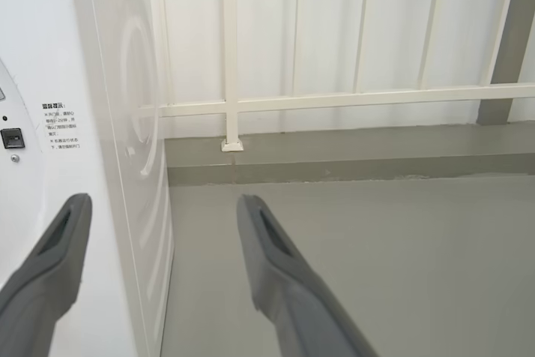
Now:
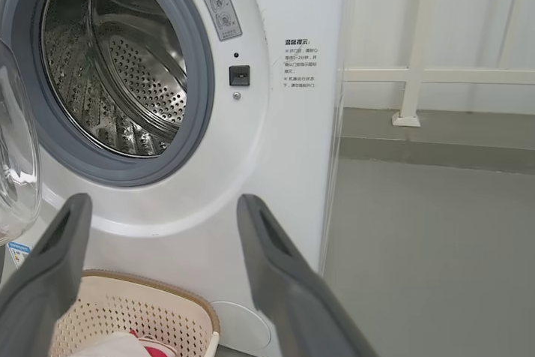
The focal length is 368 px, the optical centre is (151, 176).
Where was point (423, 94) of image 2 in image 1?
[242, 122]
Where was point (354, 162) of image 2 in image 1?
[192, 188]
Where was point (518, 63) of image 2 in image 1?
[309, 90]
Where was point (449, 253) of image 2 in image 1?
hidden
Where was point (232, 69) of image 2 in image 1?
[4, 132]
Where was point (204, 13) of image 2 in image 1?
out of view
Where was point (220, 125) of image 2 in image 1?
[7, 188]
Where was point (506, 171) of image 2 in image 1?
[313, 180]
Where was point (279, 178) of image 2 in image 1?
hidden
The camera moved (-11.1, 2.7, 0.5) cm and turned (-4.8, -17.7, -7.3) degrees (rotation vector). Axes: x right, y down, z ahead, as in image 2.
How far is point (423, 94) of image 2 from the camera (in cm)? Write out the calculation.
In image 1: (242, 122)
Lens distortion: too large to triangulate
Depth by eye ≈ 120.8 cm
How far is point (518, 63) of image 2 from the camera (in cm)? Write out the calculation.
In image 1: (309, 90)
Lens distortion: too large to triangulate
Depth by eye ≈ 100.6 cm
